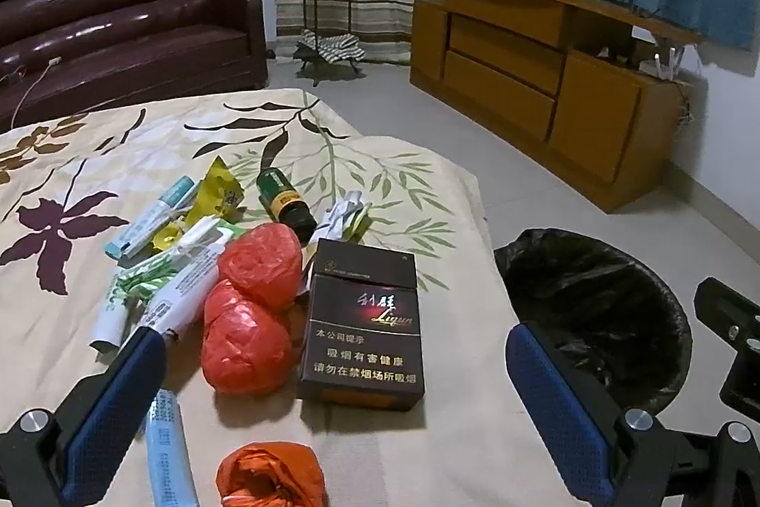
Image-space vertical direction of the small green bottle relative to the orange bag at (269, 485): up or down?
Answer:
Up
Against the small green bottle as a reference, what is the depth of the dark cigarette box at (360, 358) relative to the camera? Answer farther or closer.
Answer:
Closer
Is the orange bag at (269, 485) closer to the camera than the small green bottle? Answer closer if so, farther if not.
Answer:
Closer
